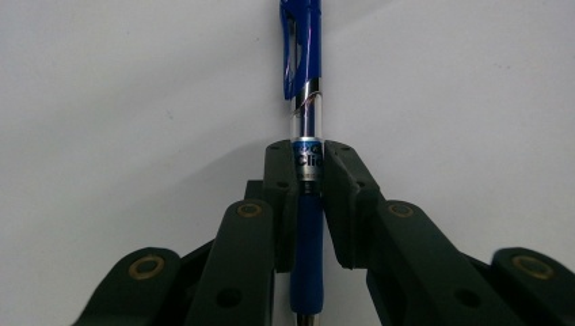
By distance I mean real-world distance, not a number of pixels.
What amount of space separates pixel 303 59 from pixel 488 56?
88 millimetres

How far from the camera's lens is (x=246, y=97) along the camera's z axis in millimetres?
118

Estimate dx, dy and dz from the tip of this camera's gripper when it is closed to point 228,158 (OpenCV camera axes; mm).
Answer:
(-33, -8, 2)

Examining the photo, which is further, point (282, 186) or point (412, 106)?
point (412, 106)

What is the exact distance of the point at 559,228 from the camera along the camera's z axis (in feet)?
0.390

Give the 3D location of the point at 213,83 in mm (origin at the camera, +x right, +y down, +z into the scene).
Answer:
(-29, -32, 118)

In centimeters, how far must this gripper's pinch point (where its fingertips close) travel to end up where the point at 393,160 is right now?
3.4

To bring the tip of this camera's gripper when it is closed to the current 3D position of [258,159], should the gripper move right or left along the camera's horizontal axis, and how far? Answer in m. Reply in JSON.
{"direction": "left", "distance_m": 0.022}

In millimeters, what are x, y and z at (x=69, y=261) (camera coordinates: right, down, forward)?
(-80, 36, 107)

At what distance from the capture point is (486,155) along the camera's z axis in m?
0.121

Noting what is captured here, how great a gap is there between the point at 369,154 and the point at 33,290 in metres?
0.135

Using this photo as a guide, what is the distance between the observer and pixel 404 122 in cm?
12.0

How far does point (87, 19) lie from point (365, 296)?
15.5cm

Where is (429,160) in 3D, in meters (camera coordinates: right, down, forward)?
(0.058, -0.001, 0.119)

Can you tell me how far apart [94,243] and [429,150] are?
0.135 metres

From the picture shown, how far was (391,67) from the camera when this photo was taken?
12.3 centimetres

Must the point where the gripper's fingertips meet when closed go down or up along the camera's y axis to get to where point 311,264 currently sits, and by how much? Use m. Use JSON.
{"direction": "down", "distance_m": 0.024}

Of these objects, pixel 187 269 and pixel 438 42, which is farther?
pixel 438 42

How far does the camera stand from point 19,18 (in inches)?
4.57

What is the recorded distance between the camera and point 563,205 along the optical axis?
0.394ft

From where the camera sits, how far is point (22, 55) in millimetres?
115

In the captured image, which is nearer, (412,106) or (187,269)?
(187,269)

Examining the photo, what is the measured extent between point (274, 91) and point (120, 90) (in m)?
0.061

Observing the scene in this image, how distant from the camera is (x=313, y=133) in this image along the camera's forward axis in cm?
9.6

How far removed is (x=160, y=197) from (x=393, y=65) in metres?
0.108
